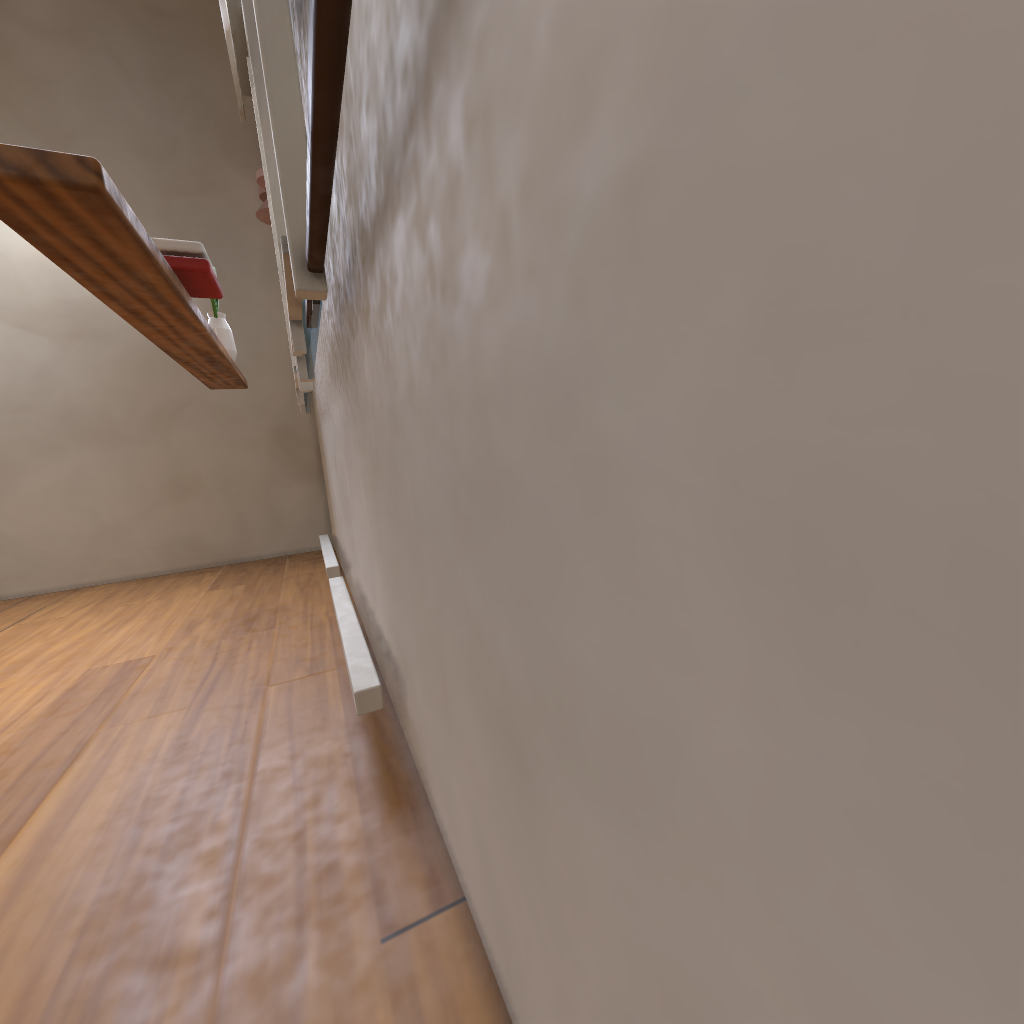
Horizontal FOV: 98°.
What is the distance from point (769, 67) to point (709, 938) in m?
0.282

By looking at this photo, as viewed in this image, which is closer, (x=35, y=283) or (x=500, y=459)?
(x=500, y=459)

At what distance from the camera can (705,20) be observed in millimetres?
123

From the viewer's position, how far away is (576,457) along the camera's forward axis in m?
0.211

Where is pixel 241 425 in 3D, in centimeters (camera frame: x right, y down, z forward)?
(-169.4, -54.2, 279.1)

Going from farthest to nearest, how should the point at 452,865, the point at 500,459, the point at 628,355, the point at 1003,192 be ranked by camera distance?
the point at 452,865, the point at 500,459, the point at 628,355, the point at 1003,192

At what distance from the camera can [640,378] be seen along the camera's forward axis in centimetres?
16.5

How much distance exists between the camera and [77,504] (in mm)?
2497

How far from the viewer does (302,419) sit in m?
2.932

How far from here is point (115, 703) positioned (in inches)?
47.09

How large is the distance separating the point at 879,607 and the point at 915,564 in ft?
0.044

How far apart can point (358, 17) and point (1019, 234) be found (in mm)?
666

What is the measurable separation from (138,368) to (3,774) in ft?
7.792

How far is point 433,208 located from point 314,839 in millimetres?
877

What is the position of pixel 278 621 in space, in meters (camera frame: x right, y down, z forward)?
(-0.903, 0.423, 1.723)

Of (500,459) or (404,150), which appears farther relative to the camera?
(404,150)

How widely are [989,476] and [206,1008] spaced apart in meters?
0.821

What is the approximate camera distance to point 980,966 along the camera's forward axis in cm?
9.6

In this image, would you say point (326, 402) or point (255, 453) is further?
point (255, 453)

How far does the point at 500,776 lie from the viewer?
38.4 cm

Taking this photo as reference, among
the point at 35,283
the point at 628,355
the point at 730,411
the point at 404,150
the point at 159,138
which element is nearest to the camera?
the point at 730,411

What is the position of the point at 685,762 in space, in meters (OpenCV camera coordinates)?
(0.067, 0.096, 0.171)

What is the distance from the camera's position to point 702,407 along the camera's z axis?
0.465ft
